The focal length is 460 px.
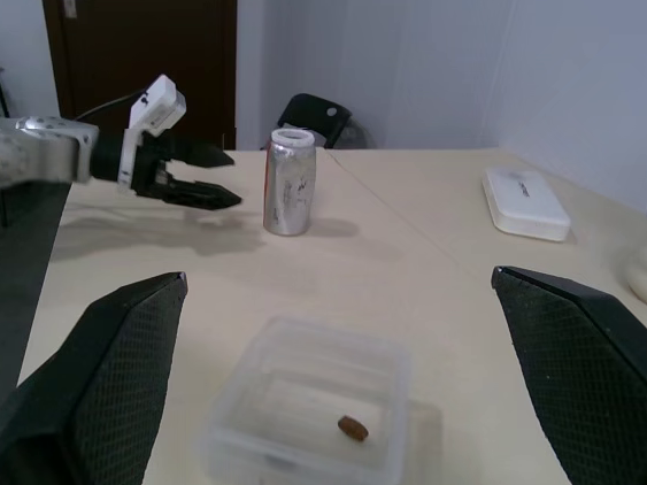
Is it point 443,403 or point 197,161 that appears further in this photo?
point 197,161

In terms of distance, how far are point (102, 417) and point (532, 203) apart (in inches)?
25.12

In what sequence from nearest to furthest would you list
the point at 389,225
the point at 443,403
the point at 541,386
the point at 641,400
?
the point at 641,400 → the point at 541,386 → the point at 443,403 → the point at 389,225

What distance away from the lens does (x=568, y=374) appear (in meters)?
0.077

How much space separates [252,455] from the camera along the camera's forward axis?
0.769ft

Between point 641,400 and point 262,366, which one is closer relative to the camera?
point 641,400

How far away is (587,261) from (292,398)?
1.368 feet

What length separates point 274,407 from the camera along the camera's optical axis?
29.1 centimetres

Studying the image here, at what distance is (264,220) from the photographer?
517 mm

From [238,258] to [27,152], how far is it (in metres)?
0.210

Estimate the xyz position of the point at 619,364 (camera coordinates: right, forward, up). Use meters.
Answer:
(0.042, 0.066, -0.017)

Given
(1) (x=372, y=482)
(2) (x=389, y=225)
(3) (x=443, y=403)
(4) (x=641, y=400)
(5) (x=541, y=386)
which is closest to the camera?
(4) (x=641, y=400)

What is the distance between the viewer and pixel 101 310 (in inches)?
2.84

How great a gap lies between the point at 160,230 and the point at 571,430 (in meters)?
0.460

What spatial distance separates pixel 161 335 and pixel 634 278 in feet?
1.737

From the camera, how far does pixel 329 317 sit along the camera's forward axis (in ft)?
1.252

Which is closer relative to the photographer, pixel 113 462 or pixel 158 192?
pixel 113 462

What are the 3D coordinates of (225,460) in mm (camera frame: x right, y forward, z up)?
(-52, 241, -117)

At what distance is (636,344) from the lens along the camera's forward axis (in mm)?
67

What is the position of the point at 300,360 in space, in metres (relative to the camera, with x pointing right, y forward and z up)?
(-0.017, 0.332, -0.086)

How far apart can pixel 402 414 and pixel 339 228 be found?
286 mm

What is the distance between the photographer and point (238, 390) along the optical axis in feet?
0.935

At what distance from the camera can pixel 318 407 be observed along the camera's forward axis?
0.296 metres
